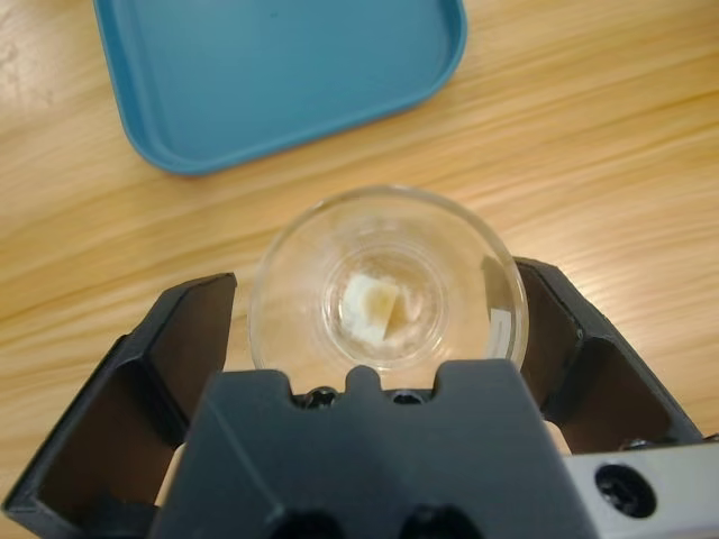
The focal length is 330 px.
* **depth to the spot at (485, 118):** 0.16 m
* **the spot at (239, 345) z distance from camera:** 0.18 m
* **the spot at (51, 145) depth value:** 0.18 m
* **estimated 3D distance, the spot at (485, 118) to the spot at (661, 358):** 0.14 m
